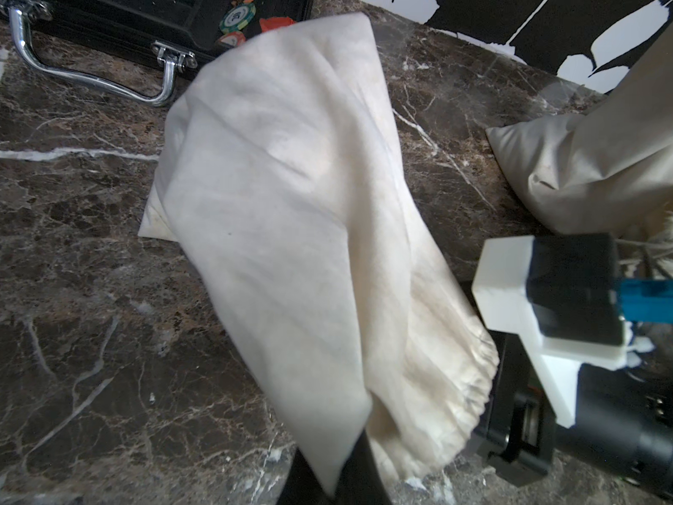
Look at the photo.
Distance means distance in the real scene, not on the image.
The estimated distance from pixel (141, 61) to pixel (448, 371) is 31.4 cm.
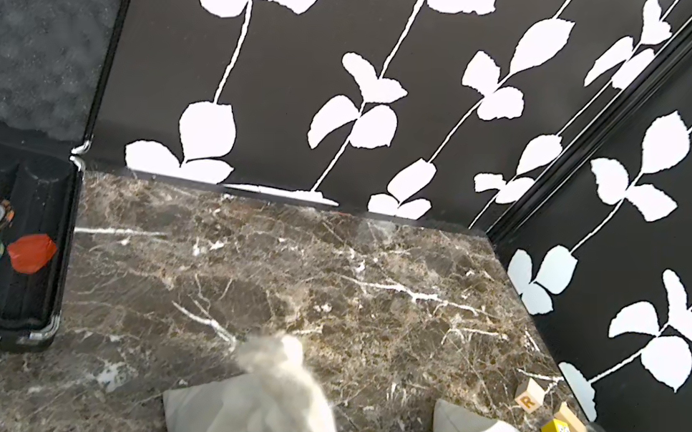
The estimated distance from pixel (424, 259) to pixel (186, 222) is 40.3 cm.
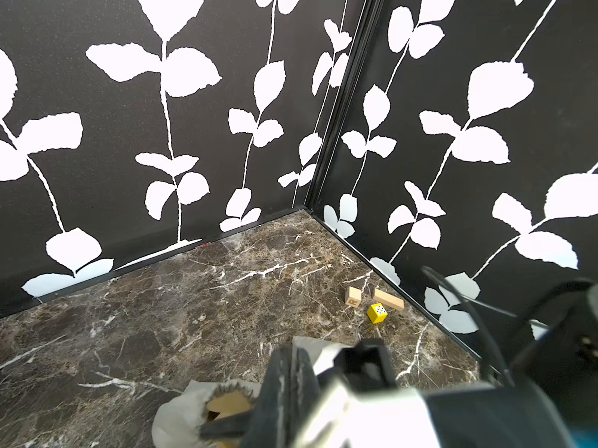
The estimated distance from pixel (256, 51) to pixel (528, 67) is 50.8 cm.
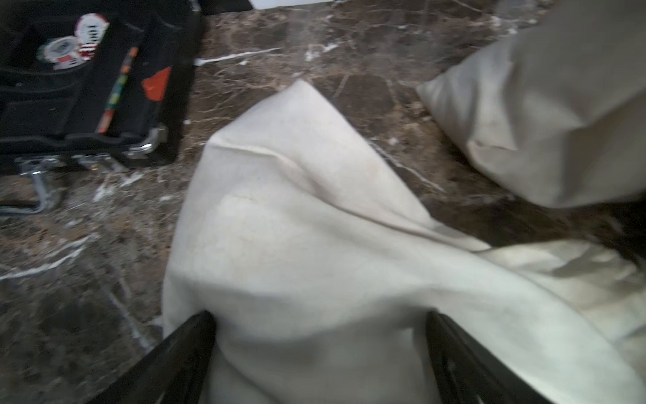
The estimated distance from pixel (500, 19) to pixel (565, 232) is 26.3 cm.
